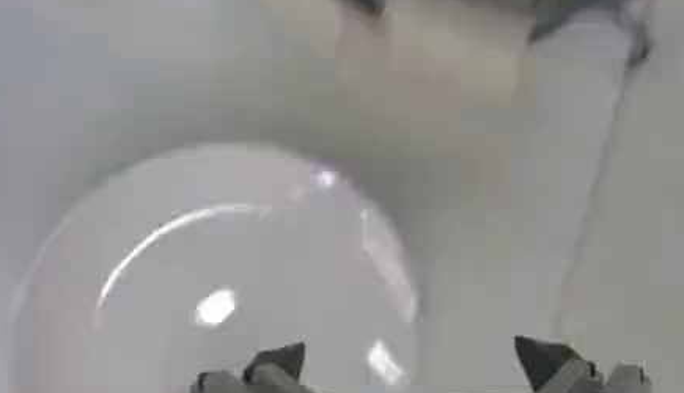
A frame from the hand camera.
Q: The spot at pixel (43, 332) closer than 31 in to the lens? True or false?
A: true
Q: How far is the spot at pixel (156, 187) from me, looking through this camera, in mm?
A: ~400 mm
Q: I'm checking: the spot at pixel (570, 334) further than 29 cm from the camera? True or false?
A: true
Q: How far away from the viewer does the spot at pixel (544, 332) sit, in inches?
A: ~20.4 in
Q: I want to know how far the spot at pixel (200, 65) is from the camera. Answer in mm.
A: ~420 mm
